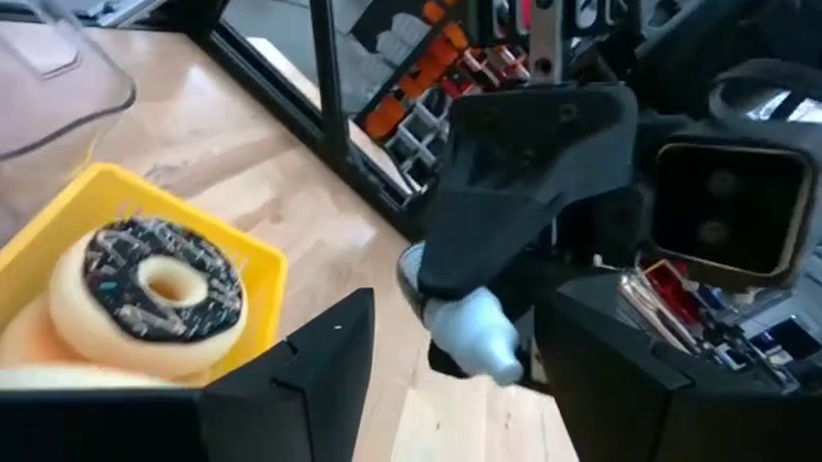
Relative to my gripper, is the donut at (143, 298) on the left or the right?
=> Left
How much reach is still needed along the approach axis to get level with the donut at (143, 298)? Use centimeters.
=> 5.3 cm
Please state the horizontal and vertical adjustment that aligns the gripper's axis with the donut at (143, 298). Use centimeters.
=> Left: 12.2 cm, down: 2.9 cm
